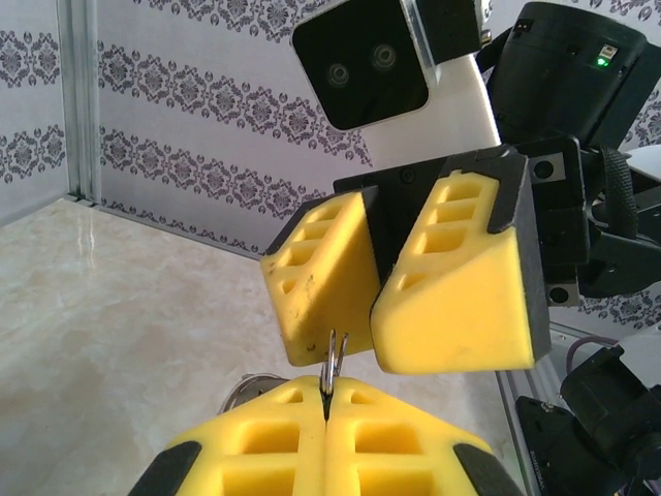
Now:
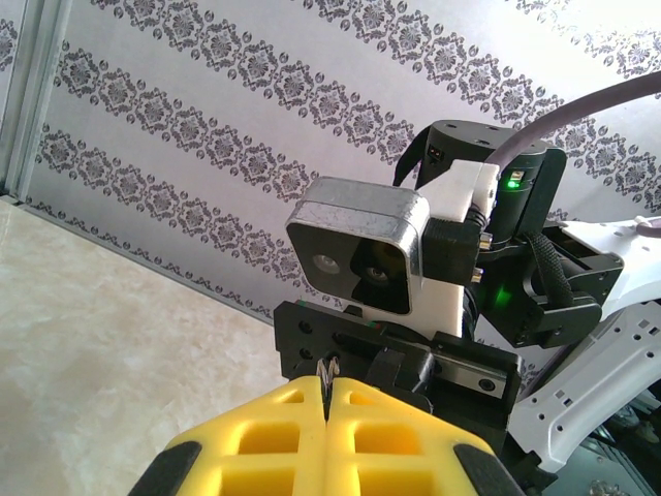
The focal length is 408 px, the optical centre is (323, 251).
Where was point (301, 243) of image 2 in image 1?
moved
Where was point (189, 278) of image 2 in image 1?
[255, 251]
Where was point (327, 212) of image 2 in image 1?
moved
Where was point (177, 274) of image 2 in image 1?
[242, 249]
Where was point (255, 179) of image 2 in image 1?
[299, 137]
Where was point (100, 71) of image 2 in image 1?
[134, 62]
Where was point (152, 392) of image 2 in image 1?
[216, 360]
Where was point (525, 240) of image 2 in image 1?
moved
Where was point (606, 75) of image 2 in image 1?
out of view
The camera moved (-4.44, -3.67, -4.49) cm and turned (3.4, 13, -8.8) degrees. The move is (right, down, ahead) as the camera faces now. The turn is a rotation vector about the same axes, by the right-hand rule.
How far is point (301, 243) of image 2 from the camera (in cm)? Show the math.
Match in image 1: it moved, so can't triangulate
Estimated depth ~ 14.0 cm
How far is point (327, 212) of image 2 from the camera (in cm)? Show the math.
Match in image 1: it moved, so can't triangulate
Estimated depth ~ 13.0 cm
